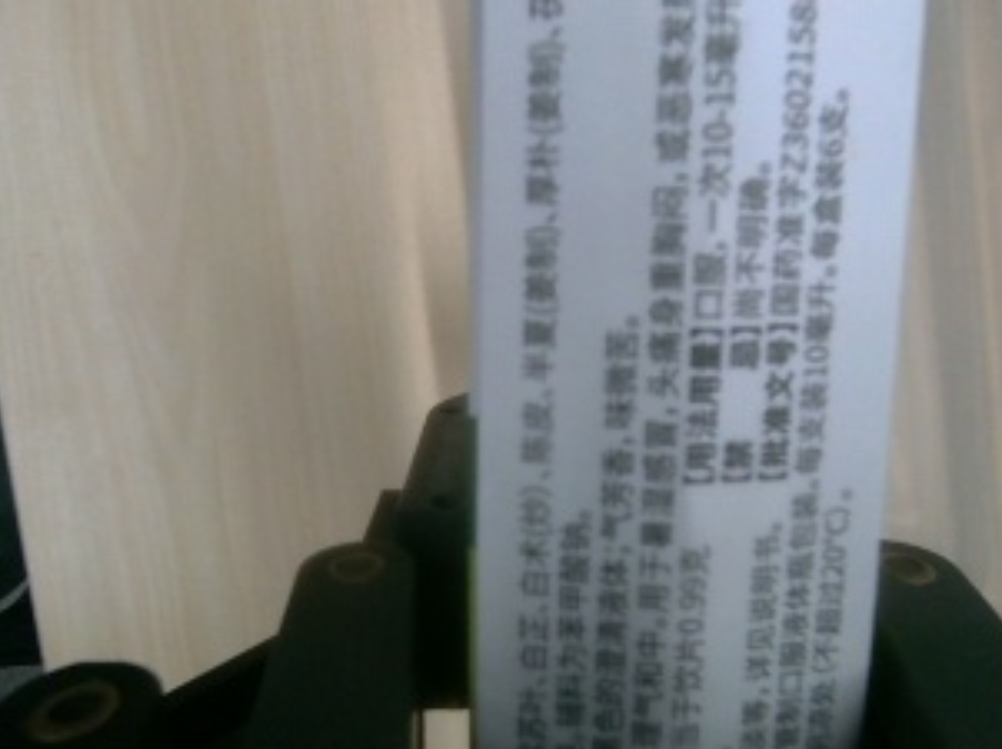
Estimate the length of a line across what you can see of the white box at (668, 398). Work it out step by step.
Actual size ~ 3.4 cm
Opposite edges: (477, 395), (887, 402)
Size in the image = sqrt((887 - 477)**2 + (402 - 395)**2) = 410 px
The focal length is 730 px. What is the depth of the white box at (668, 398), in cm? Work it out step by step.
Distance = focal length * actual size / size in the image = 730 * 3.4 / 410 = 6.1 cm
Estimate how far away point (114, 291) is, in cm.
26.8
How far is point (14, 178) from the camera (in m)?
0.259
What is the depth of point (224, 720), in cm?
7.1
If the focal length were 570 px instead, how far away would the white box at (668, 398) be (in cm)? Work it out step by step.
Distance = focal length * actual size / size in the image = 570 * 3.4 / 410 = 4.7 cm
